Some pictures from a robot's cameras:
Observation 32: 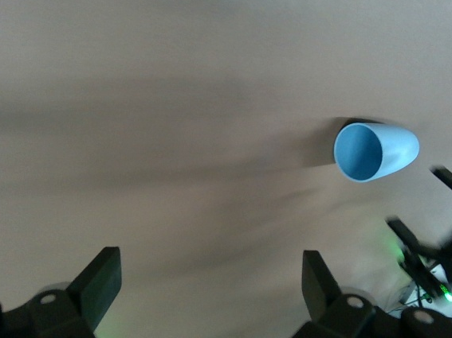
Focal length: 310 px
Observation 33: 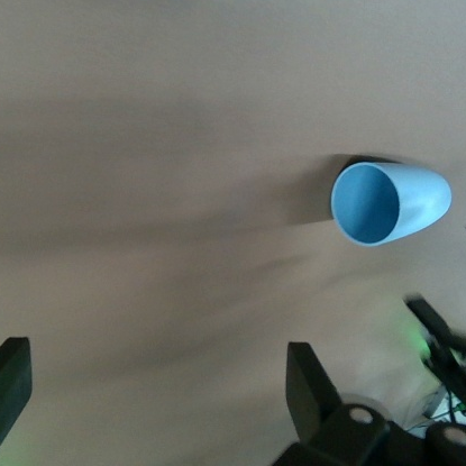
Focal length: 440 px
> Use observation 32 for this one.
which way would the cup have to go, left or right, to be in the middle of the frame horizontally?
left
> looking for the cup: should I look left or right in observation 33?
right
